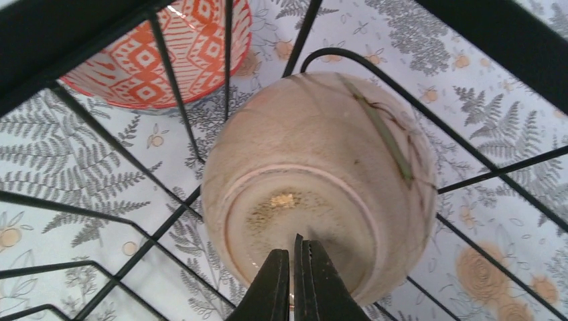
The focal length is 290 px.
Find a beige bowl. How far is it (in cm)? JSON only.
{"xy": [302, 177], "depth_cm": 9.5}
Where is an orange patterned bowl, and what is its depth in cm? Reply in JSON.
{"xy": [121, 76], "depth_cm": 19.5}
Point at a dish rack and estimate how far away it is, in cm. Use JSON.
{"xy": [78, 26], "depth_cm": 5.8}
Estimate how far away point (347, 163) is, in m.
0.096
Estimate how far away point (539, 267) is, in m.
0.231
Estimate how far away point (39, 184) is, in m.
0.180
